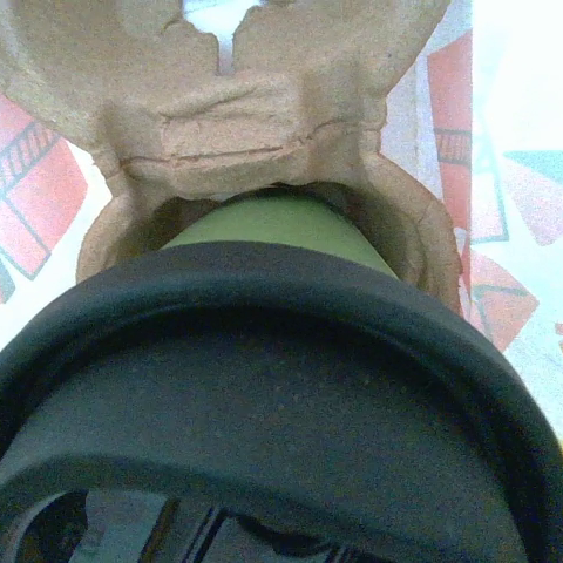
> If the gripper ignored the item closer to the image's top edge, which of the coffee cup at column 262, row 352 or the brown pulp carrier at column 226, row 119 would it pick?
the coffee cup
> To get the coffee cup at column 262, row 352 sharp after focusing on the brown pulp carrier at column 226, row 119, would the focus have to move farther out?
no
